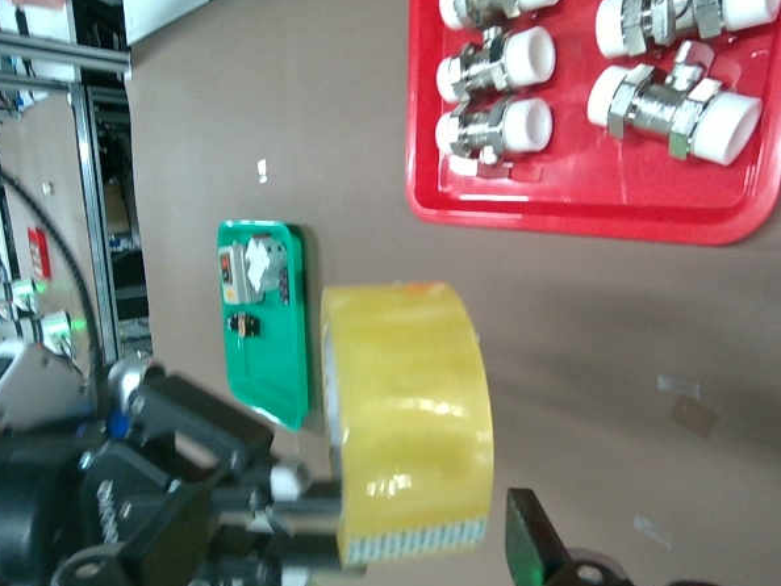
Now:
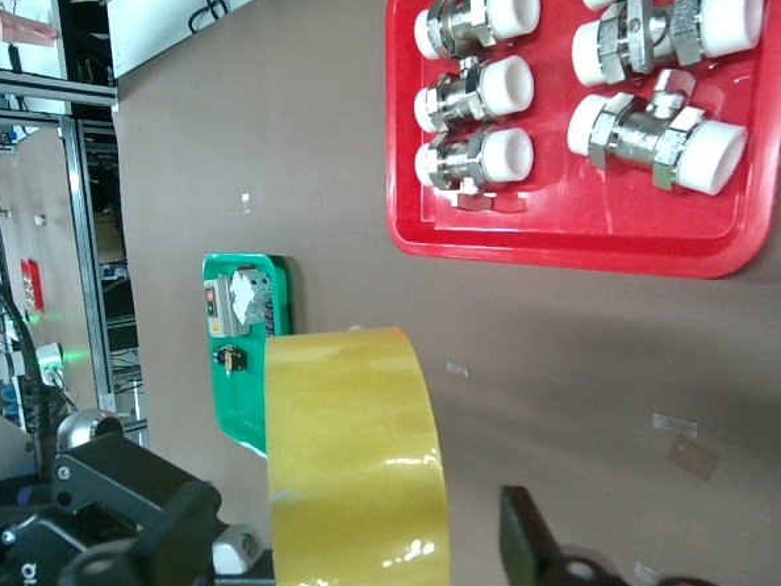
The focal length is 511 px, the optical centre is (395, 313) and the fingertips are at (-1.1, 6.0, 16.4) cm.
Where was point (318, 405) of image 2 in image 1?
[381, 344]
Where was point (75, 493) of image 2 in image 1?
[149, 420]
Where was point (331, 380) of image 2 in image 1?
[391, 323]
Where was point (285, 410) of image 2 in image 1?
[352, 347]
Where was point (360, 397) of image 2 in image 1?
[417, 339]
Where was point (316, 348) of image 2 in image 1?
[374, 296]
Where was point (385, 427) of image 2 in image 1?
[440, 367]
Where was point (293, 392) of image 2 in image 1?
[358, 332]
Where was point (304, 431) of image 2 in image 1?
[369, 367]
